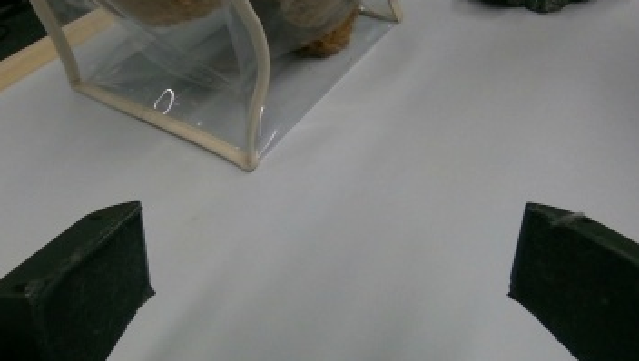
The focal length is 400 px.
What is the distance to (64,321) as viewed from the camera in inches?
2.39

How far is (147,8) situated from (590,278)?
0.848 ft

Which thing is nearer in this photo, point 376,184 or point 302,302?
point 302,302

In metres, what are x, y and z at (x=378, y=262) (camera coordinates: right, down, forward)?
(0.034, 0.048, 0.234)

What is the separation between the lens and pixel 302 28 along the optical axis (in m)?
0.33

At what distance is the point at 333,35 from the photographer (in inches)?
14.21

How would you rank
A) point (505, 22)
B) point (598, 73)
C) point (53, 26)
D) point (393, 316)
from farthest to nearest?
point (505, 22), point (598, 73), point (53, 26), point (393, 316)

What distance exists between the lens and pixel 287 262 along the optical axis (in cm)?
23.3

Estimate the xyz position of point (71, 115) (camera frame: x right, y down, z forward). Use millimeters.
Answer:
(-211, -56, 323)

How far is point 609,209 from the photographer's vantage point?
0.850 feet

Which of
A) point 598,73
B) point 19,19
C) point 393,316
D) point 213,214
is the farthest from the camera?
point 19,19

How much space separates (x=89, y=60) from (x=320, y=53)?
0.23 m

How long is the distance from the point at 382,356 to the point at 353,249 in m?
0.06

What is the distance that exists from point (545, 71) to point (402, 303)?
261 millimetres

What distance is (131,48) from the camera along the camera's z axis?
387 mm

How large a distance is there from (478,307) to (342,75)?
223 mm

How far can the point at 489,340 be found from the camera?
8.06 inches

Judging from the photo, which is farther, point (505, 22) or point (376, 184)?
point (505, 22)

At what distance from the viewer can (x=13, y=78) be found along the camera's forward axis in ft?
1.16

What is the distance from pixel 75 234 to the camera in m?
0.07

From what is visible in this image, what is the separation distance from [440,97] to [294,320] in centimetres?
22.1

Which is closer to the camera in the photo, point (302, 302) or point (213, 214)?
point (302, 302)

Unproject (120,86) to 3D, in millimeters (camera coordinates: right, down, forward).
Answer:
(-181, -86, 348)
